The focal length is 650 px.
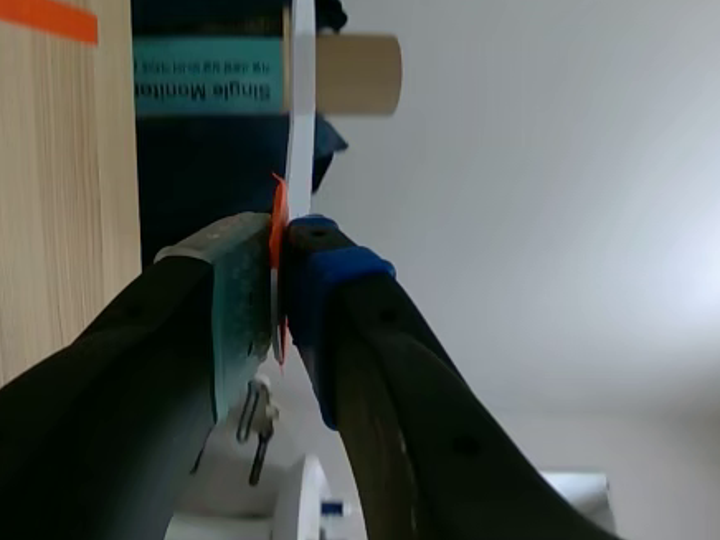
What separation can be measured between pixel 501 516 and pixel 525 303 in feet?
5.88

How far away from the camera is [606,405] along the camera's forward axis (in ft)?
7.82

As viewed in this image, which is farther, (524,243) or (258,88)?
(524,243)

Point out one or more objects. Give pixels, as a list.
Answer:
- paddle (296, 76)

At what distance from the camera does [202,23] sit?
0.53 metres

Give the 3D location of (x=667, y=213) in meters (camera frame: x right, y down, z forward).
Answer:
(0.677, -0.125, 1.427)

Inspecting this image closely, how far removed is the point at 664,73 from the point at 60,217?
1.06 metres

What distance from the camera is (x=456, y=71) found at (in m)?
1.12

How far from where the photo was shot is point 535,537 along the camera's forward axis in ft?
0.19

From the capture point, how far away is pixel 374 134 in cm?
125.8

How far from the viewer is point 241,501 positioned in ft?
8.07

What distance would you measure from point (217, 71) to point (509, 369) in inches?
71.29

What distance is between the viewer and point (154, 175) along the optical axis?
1.756 ft

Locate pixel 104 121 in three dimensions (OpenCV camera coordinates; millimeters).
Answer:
(-170, -99, 418)

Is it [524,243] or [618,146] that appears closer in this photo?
[618,146]

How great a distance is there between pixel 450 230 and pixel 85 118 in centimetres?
119.1

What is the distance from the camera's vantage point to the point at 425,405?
73 millimetres

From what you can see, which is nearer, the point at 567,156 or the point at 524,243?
the point at 567,156
